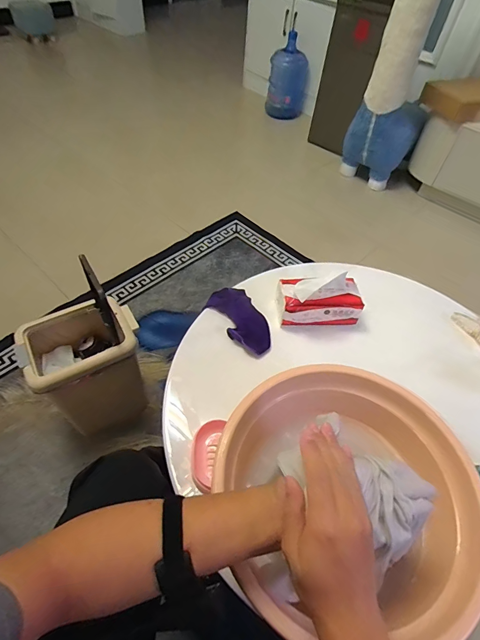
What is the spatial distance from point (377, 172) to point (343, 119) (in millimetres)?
451

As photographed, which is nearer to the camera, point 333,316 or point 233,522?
point 233,522

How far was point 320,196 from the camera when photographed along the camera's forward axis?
2.211 meters

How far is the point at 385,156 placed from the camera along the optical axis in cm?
188.4

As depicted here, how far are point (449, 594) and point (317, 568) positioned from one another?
10.24 inches

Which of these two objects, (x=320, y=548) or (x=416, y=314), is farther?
(x=416, y=314)

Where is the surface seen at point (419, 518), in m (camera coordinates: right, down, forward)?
(0.200, 0.222, 0.396)

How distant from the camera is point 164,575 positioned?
13.66 inches

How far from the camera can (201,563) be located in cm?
35.1

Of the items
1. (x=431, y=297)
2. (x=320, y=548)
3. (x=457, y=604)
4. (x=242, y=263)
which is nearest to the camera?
(x=320, y=548)

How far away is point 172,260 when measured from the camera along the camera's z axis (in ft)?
5.014

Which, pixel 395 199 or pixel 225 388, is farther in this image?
pixel 395 199

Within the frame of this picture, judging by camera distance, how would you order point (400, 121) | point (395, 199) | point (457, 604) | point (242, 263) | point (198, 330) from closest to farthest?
point (457, 604) → point (198, 330) → point (242, 263) → point (400, 121) → point (395, 199)

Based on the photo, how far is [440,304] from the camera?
84.5 cm

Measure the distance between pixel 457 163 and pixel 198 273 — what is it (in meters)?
1.396

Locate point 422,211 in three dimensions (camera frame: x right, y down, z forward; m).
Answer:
(0.983, -0.587, 1.912)

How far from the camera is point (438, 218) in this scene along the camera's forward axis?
6.157ft

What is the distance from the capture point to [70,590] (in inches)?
12.86

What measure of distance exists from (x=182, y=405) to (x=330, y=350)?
356 mm

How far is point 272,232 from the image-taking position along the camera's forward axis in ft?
5.733

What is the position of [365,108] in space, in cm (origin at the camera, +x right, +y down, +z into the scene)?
(61.0, -102.8, 172.8)

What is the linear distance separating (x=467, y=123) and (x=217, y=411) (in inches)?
69.68

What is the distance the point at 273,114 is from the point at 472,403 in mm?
2463
